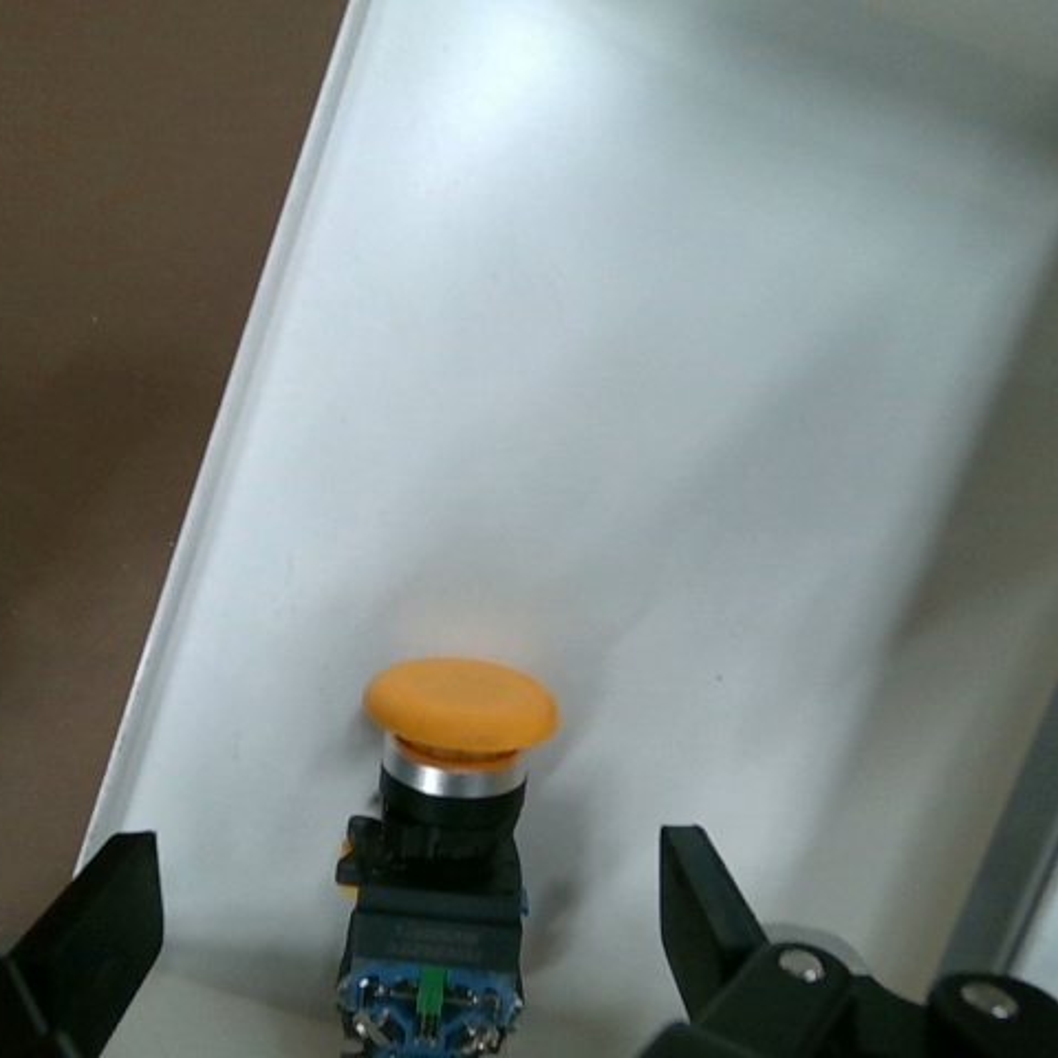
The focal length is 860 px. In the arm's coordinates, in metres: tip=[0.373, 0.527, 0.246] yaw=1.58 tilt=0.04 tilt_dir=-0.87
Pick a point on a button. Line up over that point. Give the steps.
Button: at (408, 944)
Spot straight below the gripper: (411, 832)
Gap right in the picture ≈ -0.001 m
Gap up in the picture ≈ -0.024 m
Picture right, in the arm's axes = (cos(yaw), sin(yaw)) = (cos(1.58), sin(1.58)) = (-0.009, 1.000)
Picture up, in the arm's axes = (-sin(yaw), cos(yaw)) = (-1.000, -0.009)
Move = gap right × picture right + gap up × picture up = -0.001 × (-0.009, 1.000) + (-0.024) × (-1.000, -0.009) = (0.024, -0.001) m
New position = tip + move = (0.373, 0.527) + (0.024, -0.001) = (0.397, 0.526) m
Distance to move = √(0.024² + (-0.001)²) = 0.024 m
Lined up already (within 0.02 m)? 0.024 ≥ 0.02, so no
